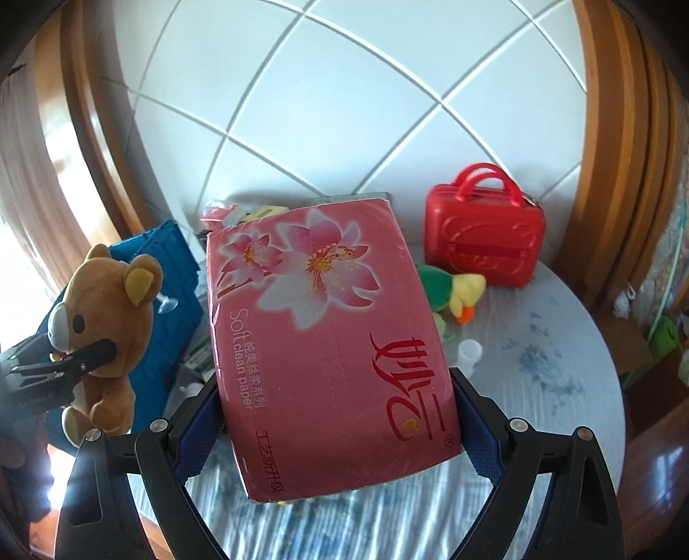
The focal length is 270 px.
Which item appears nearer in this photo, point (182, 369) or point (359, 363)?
point (359, 363)

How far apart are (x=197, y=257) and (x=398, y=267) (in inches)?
40.61

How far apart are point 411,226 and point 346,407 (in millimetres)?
725

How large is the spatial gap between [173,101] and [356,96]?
54.5 cm

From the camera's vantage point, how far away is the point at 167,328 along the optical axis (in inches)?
19.69

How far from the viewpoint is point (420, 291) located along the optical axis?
108mm

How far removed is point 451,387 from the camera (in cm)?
9.4

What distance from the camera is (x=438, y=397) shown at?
0.303ft

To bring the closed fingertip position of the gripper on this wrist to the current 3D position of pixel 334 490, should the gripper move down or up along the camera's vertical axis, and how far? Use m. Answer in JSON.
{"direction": "down", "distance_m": 0.035}

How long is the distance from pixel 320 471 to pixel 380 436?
0.086 feet

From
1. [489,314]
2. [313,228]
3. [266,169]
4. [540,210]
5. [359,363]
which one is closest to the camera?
[359,363]

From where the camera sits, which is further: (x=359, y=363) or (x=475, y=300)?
(x=475, y=300)

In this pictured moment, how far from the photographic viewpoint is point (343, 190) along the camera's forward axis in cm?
70.3

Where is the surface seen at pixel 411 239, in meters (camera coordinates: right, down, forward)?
(0.218, -0.168, 0.770)

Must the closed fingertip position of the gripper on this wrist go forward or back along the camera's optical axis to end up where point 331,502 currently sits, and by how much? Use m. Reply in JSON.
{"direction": "forward", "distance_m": 0.206}

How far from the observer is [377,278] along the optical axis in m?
0.110

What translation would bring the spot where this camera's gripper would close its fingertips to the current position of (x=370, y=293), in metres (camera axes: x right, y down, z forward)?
(0.012, -0.037, -0.022)

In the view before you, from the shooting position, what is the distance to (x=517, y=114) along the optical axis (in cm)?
44.6

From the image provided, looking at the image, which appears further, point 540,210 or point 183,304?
point 183,304

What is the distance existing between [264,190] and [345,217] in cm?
70.5

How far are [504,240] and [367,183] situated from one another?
38.6 centimetres

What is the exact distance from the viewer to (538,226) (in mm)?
441

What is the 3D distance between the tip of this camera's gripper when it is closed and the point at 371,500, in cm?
35.3

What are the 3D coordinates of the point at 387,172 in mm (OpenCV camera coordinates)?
(128, -326, 645)

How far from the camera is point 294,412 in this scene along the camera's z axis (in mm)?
90

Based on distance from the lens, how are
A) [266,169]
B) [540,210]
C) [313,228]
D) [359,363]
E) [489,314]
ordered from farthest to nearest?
[266,169], [489,314], [540,210], [313,228], [359,363]

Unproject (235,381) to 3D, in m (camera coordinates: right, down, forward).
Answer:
(-0.040, 0.033, 0.094)
